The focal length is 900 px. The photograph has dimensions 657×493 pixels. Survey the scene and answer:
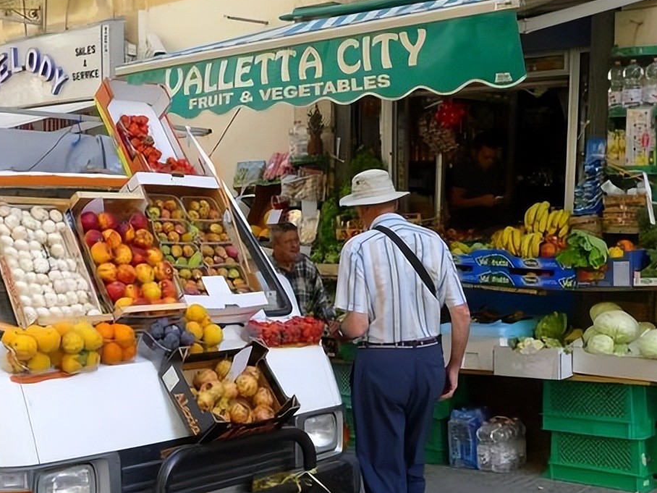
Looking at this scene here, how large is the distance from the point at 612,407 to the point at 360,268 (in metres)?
2.28

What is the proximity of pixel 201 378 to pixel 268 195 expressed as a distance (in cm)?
505

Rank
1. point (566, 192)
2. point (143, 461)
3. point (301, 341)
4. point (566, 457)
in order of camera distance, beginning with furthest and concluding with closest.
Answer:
point (566, 192), point (566, 457), point (301, 341), point (143, 461)

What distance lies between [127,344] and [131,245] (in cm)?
80

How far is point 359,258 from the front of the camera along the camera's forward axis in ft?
13.7

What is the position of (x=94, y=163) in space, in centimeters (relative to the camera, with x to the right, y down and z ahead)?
(-150, -53, 578)

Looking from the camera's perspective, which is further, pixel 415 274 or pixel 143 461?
pixel 415 274

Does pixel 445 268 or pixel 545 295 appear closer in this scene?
pixel 445 268

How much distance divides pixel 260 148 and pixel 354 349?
3.09 meters

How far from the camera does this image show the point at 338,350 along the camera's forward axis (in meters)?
6.59

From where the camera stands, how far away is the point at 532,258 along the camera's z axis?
5.87 metres

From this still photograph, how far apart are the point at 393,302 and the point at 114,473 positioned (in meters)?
1.47

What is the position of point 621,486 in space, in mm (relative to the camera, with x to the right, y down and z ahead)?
(1807, 1479, 5498)

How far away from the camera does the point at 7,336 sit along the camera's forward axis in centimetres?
334

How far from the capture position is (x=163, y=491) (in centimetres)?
328

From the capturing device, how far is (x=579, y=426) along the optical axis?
5.62 metres

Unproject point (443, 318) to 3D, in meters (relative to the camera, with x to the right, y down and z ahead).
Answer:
(0.85, 0.53, 6.67)

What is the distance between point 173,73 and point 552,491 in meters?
4.18

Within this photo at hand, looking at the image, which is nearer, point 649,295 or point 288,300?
point 288,300

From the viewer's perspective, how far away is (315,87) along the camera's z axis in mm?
6136

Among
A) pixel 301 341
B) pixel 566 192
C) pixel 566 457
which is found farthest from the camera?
pixel 566 192

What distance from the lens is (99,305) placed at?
3.99 metres

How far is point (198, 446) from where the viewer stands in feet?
11.3
